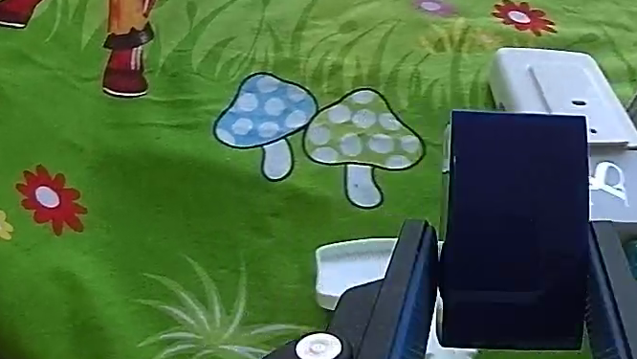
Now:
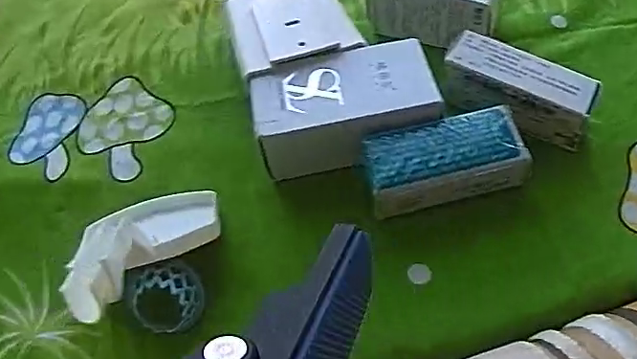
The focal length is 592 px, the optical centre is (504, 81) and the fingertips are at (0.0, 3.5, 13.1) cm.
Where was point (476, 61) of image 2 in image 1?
out of view
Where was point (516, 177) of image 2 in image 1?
out of view
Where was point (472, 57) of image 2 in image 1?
out of view
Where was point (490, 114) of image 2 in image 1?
out of view
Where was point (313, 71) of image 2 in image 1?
[600, 162]
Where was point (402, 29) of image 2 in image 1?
out of view
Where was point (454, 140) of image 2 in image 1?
out of view
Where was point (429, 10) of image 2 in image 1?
out of view
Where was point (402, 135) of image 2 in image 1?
out of view
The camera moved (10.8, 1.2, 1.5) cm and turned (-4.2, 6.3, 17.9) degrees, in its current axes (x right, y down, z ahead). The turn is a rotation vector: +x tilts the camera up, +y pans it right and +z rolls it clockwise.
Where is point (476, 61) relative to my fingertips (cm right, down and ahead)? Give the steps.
In image 1: out of view, so can't triangulate
Depth ≈ 28.2 cm
Right of the camera = (x - centre x) × depth / focal length = (476 - 504) × 28.2 / 592 = -1.3 cm
Down from the camera = (y - centre y) × depth / focal length = (61 - 81) × 28.2 / 592 = -1.0 cm
From the fingertips = (right, down, depth) - fingertips = (-1.3, -1.0, 28.2) - (0.0, 3.5, 13.1) = (-1.3, -4.5, 15.1) cm
Between the fingers? no
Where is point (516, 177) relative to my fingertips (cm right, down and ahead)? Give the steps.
In image 1: out of view, so can't triangulate
Depth ≈ 26.7 cm
Right of the camera = (x - centre x) × depth / focal length = (516 - 504) × 26.7 / 592 = 0.5 cm
Down from the camera = (y - centre y) × depth / focal length = (177 - 81) × 26.7 / 592 = 4.3 cm
From the fingertips = (right, down, depth) - fingertips = (0.5, 4.3, 26.7) - (0.0, 3.5, 13.1) = (0.5, 0.8, 13.6) cm
Between the fingers? no
